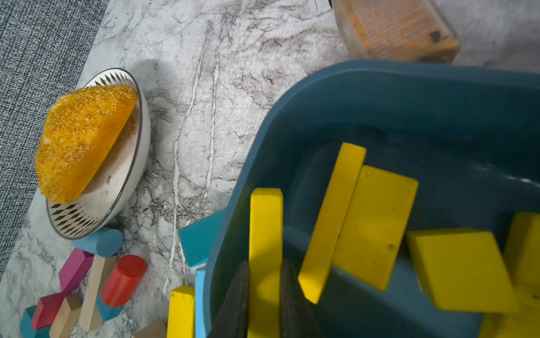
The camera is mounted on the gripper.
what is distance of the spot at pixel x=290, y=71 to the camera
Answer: 7.5 inches
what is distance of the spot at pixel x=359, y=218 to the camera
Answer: 4.6 inches
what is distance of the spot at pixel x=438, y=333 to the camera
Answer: 4.6 inches
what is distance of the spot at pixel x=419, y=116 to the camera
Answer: 4.3 inches
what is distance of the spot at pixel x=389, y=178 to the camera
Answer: 4.5 inches
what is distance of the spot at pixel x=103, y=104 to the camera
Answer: 8.4 inches
